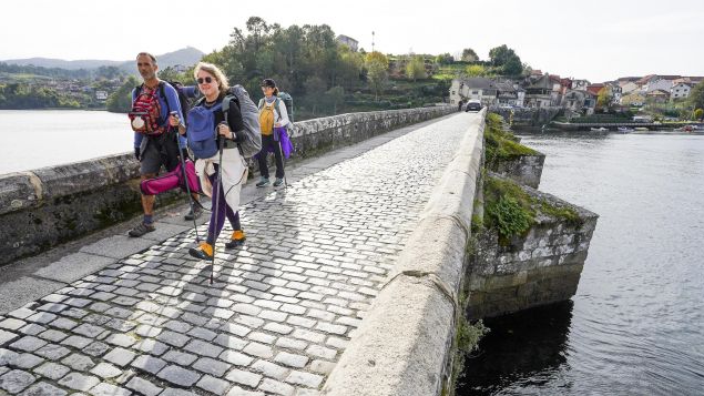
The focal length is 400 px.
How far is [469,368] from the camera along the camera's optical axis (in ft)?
22.9

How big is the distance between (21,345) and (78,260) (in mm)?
1493

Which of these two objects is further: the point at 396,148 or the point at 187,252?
the point at 396,148

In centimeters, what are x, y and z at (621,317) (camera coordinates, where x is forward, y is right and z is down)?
(931, 630, 280)

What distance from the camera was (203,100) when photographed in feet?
14.2

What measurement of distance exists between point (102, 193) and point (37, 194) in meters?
0.86

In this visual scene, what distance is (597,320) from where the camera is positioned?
9.09 m

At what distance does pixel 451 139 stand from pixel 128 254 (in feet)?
41.7

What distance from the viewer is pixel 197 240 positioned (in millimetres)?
4722

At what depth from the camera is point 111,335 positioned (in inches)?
114

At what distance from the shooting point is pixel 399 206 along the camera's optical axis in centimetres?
619

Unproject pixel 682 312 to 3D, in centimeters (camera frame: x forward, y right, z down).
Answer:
(974, 808, 279)

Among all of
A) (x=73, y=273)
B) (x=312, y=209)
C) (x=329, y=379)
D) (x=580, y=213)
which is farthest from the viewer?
(x=580, y=213)

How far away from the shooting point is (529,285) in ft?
27.5

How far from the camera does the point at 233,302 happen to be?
3383mm

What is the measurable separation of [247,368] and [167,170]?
338cm

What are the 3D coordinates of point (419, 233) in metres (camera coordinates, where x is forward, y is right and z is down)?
(3.96, 0.67, 0.35)

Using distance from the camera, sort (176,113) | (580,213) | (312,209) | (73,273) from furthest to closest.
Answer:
(580,213)
(312,209)
(176,113)
(73,273)

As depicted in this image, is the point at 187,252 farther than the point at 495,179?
No

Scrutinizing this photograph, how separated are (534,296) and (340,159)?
18.7 feet

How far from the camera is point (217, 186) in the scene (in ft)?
14.0

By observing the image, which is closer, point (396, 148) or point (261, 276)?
point (261, 276)

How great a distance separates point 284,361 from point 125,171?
3.83m
